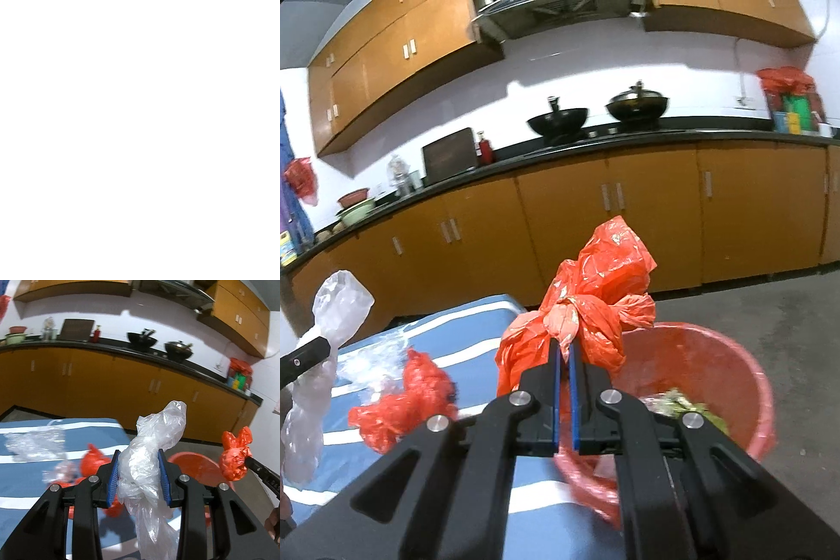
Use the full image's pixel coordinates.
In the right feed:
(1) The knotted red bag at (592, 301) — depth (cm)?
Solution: roughly 13.3cm
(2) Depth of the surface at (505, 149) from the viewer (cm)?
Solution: roughly 147.1cm
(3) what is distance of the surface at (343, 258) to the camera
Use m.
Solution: roughly 1.195m
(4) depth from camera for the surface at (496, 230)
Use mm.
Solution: roughly 1157mm
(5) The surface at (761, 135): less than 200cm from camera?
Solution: yes
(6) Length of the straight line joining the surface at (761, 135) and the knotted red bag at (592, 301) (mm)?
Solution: roughly 1189mm
